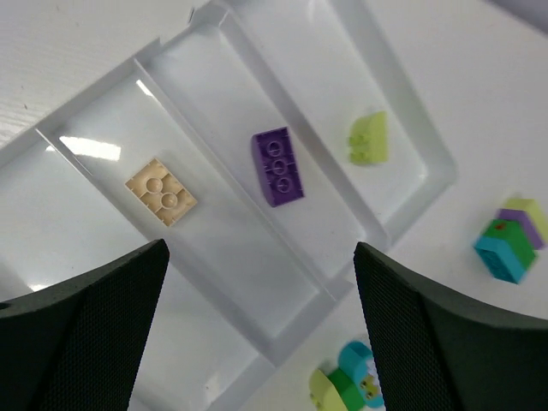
Question: Determine if the end effector, advanced 69 millimeters along its pointing direction, would still be short of the green brick @ <507, 230>.
Answer: yes

Question: How far does the hand have to reach forward to get level with the green lego @ <368, 143> in mm? Tell me briefly.
Answer: Roughly 167 millimeters.

Question: L/R offset to the green lego @ <368, 143> from the tips in mm? Tell me briefly.
Answer: Best guess: 94 millimeters to the right.

Question: Figure out whether the green brick @ <507, 230> lies left or right of the hand. Tell me briefly.
Answer: The green brick @ <507, 230>? right.

